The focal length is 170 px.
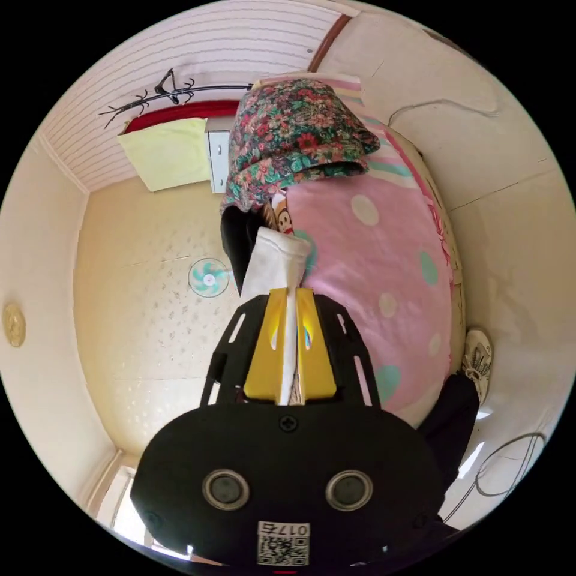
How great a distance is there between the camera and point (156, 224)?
5.125ft

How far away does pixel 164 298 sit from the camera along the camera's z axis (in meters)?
1.586

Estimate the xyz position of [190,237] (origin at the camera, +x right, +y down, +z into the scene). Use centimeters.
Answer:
(-111.6, -63.6, 167.9)

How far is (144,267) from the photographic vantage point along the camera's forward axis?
1522 millimetres

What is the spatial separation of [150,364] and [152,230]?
1.587 metres

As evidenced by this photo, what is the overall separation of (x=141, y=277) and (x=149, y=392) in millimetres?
1410

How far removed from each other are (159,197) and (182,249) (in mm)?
860

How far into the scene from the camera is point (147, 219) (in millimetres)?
1531

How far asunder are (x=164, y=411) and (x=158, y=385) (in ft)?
1.255

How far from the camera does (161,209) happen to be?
62.05 inches

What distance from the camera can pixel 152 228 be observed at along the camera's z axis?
1.548 m

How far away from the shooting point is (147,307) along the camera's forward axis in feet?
4.993

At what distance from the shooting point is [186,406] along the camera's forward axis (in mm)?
1560

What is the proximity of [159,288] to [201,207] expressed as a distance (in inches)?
41.32

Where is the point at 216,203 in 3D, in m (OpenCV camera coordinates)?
(-0.854, -1.076, 1.750)

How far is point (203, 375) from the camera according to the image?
1.651m

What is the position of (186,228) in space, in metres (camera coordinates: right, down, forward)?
(-1.173, -0.741, 1.665)
